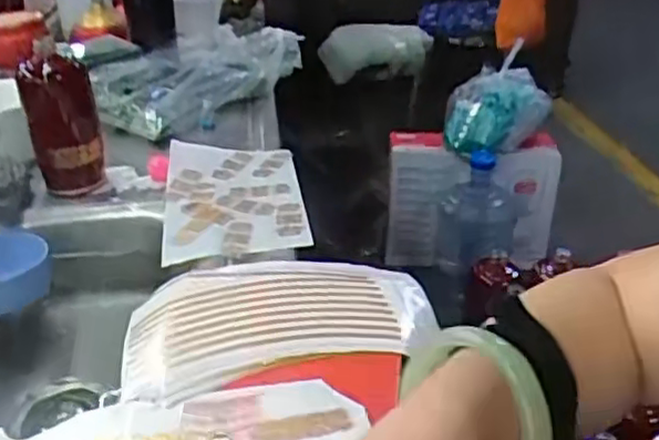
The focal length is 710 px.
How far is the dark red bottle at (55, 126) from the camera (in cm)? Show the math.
Edges: (42, 36), (85, 194)
True size ≈ 20.1 cm
Size in pixels = √((85 - 42)² + (194 - 36)²) = 164 px
Depth = focal length · true size / size in pixels = 710 · 20.1 / 164 = 87.0 cm
